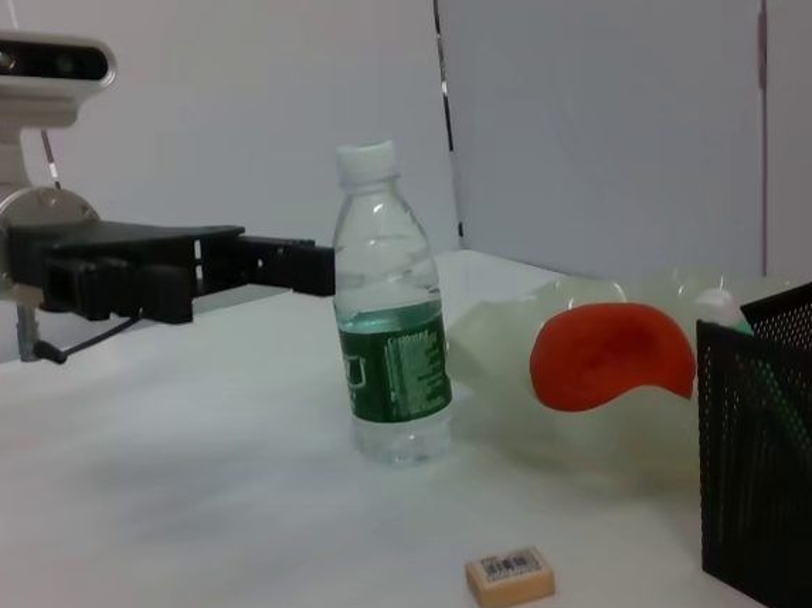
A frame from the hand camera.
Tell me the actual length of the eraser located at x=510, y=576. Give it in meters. It's 0.035m long.
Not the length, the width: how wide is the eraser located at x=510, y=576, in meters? Around 0.022m, I'd say.
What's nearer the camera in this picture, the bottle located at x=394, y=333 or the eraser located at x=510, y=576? The eraser is nearer.
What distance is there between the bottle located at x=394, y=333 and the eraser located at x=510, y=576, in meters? Estimated: 0.151m.
